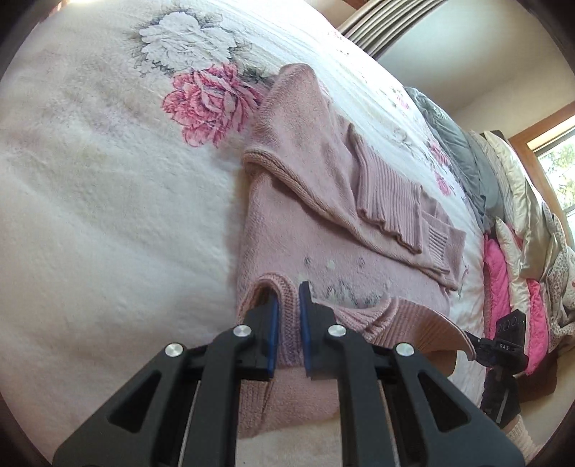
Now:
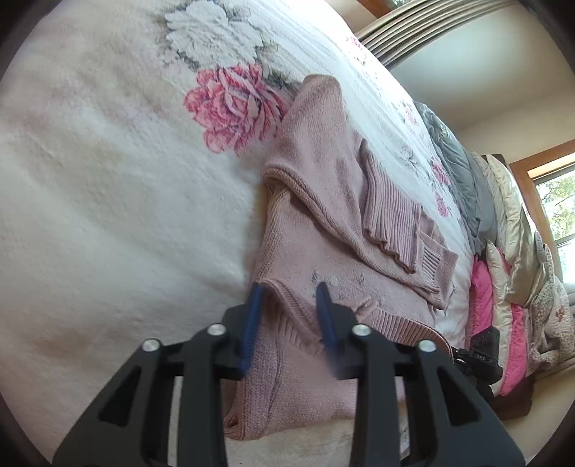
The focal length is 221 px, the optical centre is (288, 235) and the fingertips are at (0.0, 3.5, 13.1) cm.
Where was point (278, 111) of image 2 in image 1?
[255, 103]
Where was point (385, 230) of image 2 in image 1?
[382, 211]
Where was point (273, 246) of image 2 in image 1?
[258, 229]
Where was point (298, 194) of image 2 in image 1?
[279, 176]
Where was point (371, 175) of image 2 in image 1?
[362, 157]
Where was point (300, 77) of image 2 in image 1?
[276, 70]
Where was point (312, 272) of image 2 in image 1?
[304, 256]
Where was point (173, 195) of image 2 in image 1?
[155, 188]
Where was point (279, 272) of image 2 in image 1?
[266, 255]
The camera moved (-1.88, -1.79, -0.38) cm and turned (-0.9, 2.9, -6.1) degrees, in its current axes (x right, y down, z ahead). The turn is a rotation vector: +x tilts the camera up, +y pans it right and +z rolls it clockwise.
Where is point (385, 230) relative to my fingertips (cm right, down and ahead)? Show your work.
In image 1: (382, 211)
Lens distortion: small
With the camera's turn undone = (382, 211) rotated by (0.9, -2.9, 6.1) degrees = (371, 217)
Disparity in x = 371 - 385 = -14 px
Pixels from centre = 371 - 288 = 83 px
Depth = (focal length × move right - pixels from centre × move ahead) / disparity = (221 × (-1.88) - 83 × (-0.38)) / (-14) = (-415.48 - (-31.54)) / (-14) = -383.94 / (-14) = 27.4 cm
Right of the camera ≈ 12.9 cm
Down from the camera ≈ -0.7 cm
Offset = (right, down, depth) - fingertips = (12.9, -0.7, 27.4) - (0.0, 3.5, 13.1) = (12.9, -4.2, 14.3) cm
Between the fingers? no
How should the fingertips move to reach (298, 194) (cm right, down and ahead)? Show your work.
In image 1: (279, 176)
Lens distortion: small
With the camera's turn undone = (279, 176) rotated by (0.9, -2.9, 6.1) degrees = (274, 171)
Disparity in x = 274 - 298 = -24 px
Pixels from centre = 274 - 288 = -14 px
Depth = (focal length × move right - pixels from centre × move ahead) / disparity = (221 × (-1.88) - (-14) × (-0.38)) / (-24) = (-415.48 - 5.32) / (-24) = -420.8 / (-24) = 17.5 cm
Right of the camera ≈ 0.8 cm
Down from the camera ≈ -3.4 cm
Offset = (right, down, depth) - fingertips = (0.8, -3.4, 17.5) - (0.0, 3.5, 13.1) = (0.8, -6.9, 4.4) cm
Between the fingers? no
